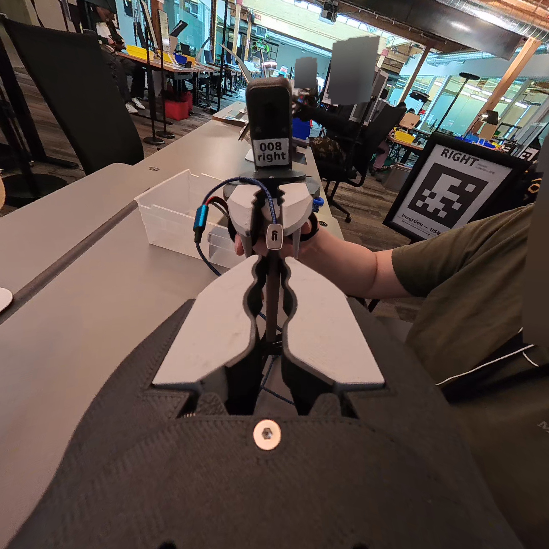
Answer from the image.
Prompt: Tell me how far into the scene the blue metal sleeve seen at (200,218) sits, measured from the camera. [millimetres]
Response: 232 mm.

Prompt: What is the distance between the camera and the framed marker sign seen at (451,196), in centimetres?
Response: 70.1 cm.

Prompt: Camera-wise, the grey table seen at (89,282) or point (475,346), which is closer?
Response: Point (475,346).

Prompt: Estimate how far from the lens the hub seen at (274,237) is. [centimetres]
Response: 12.6 cm.

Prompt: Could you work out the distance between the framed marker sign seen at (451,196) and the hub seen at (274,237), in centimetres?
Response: 81.8 cm.

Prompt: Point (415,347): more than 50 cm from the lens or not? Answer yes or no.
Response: No.

